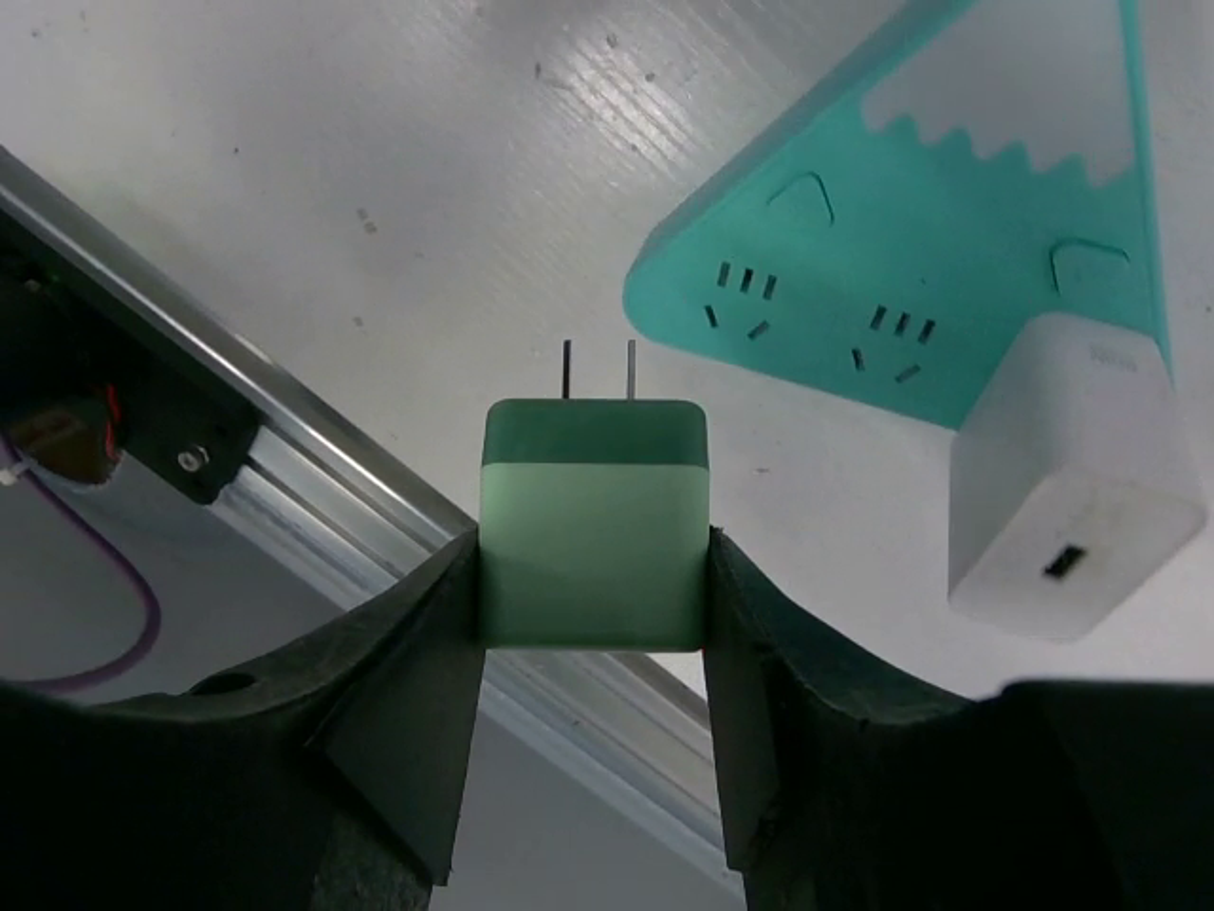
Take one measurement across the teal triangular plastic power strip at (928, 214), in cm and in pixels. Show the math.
Real span ≈ 11.7 cm
Opposite edges: (651, 238), (1152, 195)
Apparent span = √((1152 − 651)² + (238 − 195)²) = 503 px
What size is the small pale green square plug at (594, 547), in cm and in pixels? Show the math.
Real span ≈ 4.4 cm
Opposite edges: (594, 401), (594, 648)
Apparent span = 648 − 401 = 247 px
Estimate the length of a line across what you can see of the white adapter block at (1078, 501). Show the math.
Real span ≈ 7.3 cm
Opposite edges: (1078, 317), (1078, 636)
Apparent span = 636 − 317 = 319 px
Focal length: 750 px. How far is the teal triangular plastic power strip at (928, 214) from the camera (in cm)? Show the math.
Distance = focal length × real span / apparent span = 750 × 11.7 / 503 = 17.4 cm
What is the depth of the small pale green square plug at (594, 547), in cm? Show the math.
Distance = focal length × real span / apparent span = 750 × 4.4 / 247 = 13.4 cm
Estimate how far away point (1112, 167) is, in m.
0.153
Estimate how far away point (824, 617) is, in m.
0.295
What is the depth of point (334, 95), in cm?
24.0
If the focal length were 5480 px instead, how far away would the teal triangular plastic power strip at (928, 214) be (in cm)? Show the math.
Distance = focal length × real span / apparent span = 5480 × 11.7 / 503 = 127.5 cm
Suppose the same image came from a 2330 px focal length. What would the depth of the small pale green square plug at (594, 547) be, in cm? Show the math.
Distance = focal length × real span / apparent span = 2330 × 4.4 / 247 = 41.5 cm
